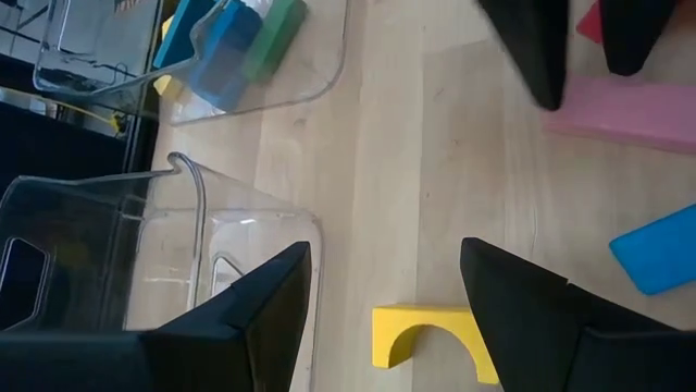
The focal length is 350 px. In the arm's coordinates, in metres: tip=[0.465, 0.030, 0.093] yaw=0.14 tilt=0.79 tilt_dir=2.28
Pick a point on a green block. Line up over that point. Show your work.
Green block: pixel (281, 33)
Going straight down, the gripper lands at: (457, 279)
Offset right in the image ≈ -0.118 m
Offset up in the image ≈ 0.198 m
Image right, in the arm's axes = (cos(yaw), sin(yaw)) = (cos(0.14), sin(0.14)) = (0.990, 0.140)
Image up, in the arm's axes = (-sin(yaw), cos(yaw)) = (-0.140, 0.990)
Move = offset right × image right + offset up × image up = -0.118 × (0.990, 0.140) + 0.198 × (-0.140, 0.990) = (-0.145, 0.179) m
Goal = tip + move = (0.465, 0.030) + (-0.145, 0.179) = (0.320, 0.209) m
Length of the move = √((-0.145)² + 0.179²) = 0.230 m
Lined up before the move (within 0.02 m)? 0.230 ≥ 0.02, so no
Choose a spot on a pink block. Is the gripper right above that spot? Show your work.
Pink block: pixel (622, 110)
Going straight down, the gripper lands at: (457, 279)
Offset right in the image ≈ 0.087 m
Offset up in the image ≈ 0.076 m
Image right, in the arm's axes = (cos(yaw), sin(yaw)) = (cos(0.14), sin(0.14)) = (0.990, 0.140)
Image up, in the arm's axes = (-sin(yaw), cos(yaw)) = (-0.140, 0.990)
Move = offset right × image right + offset up × image up = 0.087 × (0.990, 0.140) + 0.076 × (-0.140, 0.990) = (0.075, 0.087) m
Goal = tip + move = (0.465, 0.030) + (0.075, 0.087) = (0.540, 0.117) m
Length of the move = √(0.075² + 0.087²) = 0.115 m
Lined up (within 0.02 m)? 0.115 ≥ 0.02, so no
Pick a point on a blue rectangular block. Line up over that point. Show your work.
Blue rectangular block: pixel (654, 250)
Going straight down, the gripper lands at: (457, 279)
Offset right in the image ≈ 0.084 m
Offset up in the image ≈ 0.006 m
Image right, in the arm's axes = (cos(yaw), sin(yaw)) = (cos(0.14), sin(0.14)) = (0.990, 0.140)
Image up, in the arm's axes = (-sin(yaw), cos(yaw)) = (-0.140, 0.990)
Move = offset right × image right + offset up × image up = 0.084 × (0.990, 0.140) + 0.006 × (-0.140, 0.990) = (0.082, 0.018) m
Goal = tip + move = (0.465, 0.030) + (0.082, 0.018) = (0.547, 0.048) m
Length of the move = √(0.082² + 0.018²) = 0.084 m
Lined up before the move (within 0.02 m)? 0.084 ≥ 0.02, so no
